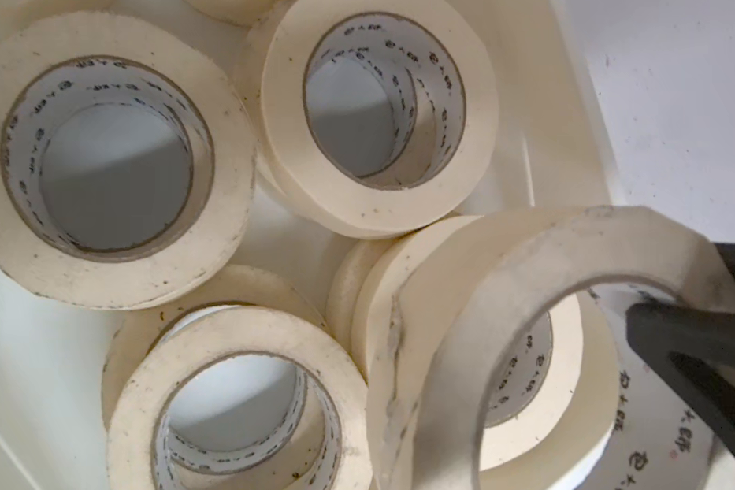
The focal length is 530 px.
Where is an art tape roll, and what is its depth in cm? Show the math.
Pixel: (75, 64)
Edges: (79, 305), (127, 17)
Span in pixels = √((127 - 79)² + (305 - 17)²) = 292 px
Actual span ≈ 11.4 cm
Distance = focal length × actual span / span in pixels = 530 × 11.4 / 292 = 20.7 cm
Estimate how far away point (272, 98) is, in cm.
23.5
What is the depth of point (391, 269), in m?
0.246
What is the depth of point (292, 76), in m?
0.238
